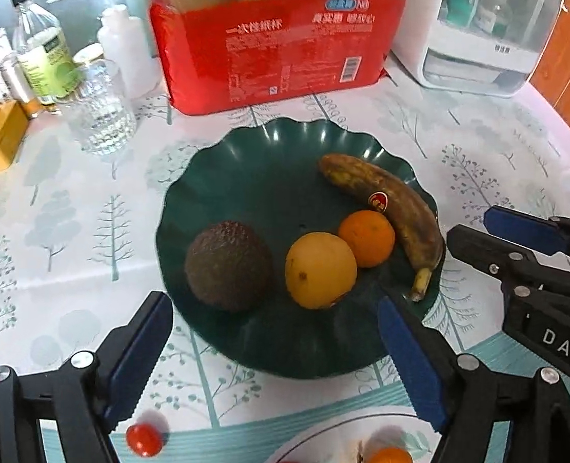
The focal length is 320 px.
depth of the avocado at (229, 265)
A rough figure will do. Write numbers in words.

One hundred ninety-six millimetres

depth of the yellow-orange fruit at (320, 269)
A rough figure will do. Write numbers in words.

Two hundred six millimetres

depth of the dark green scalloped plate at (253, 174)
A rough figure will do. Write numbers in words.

Two hundred ninety-five millimetres

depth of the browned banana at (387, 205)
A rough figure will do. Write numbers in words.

Two hundred fifty-two millimetres

